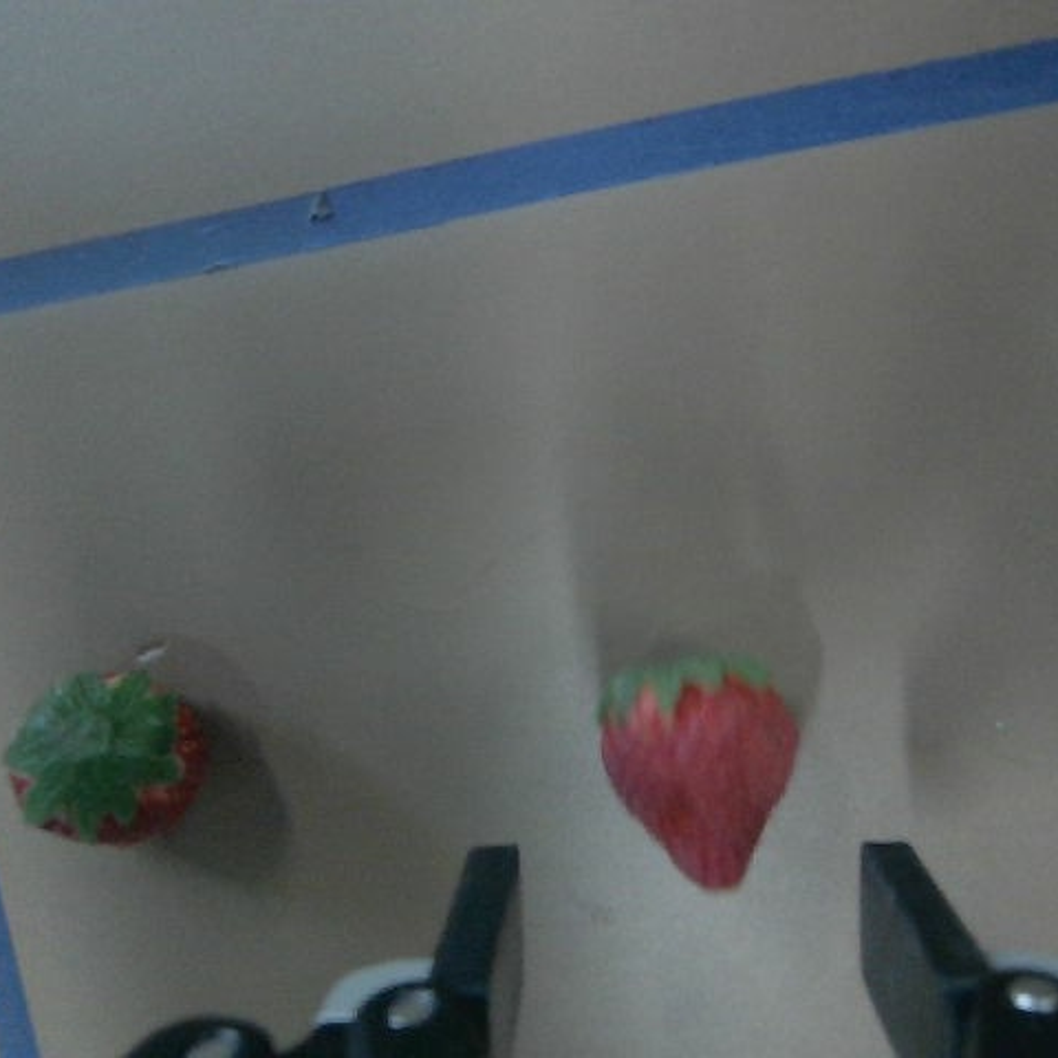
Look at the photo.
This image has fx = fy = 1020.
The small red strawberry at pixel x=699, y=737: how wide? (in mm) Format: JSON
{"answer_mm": 31}

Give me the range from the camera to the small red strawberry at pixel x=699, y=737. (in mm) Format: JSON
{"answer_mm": 166}

